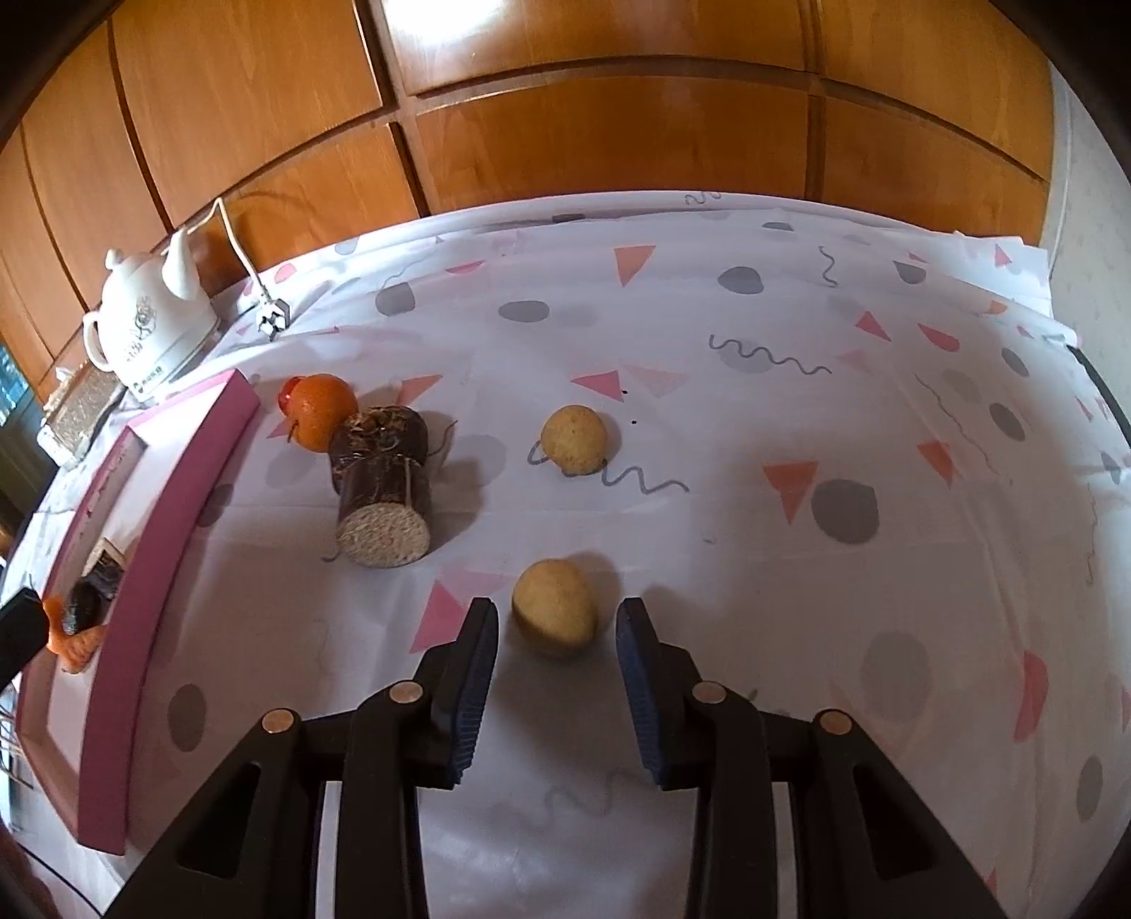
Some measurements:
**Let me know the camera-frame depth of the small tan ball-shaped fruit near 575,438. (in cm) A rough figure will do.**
16cm

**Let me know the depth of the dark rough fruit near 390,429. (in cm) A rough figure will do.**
18cm

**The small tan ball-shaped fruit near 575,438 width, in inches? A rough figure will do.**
1in

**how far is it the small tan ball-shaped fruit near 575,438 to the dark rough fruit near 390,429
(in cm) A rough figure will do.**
8cm

